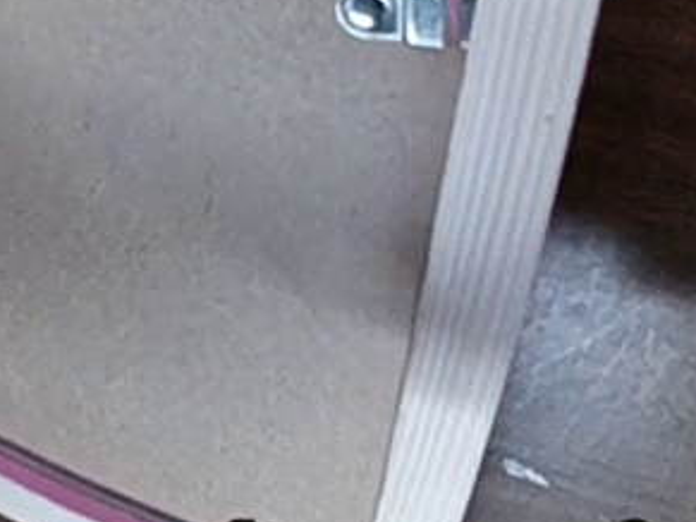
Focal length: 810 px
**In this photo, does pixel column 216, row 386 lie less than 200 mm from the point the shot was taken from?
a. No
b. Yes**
b

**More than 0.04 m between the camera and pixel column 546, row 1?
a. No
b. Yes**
b

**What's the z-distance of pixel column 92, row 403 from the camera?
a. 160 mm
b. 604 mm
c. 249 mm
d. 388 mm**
a

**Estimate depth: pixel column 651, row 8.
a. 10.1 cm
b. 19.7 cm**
a

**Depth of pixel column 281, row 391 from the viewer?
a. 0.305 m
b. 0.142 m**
b

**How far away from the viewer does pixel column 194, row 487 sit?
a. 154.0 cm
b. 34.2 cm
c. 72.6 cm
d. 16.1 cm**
d

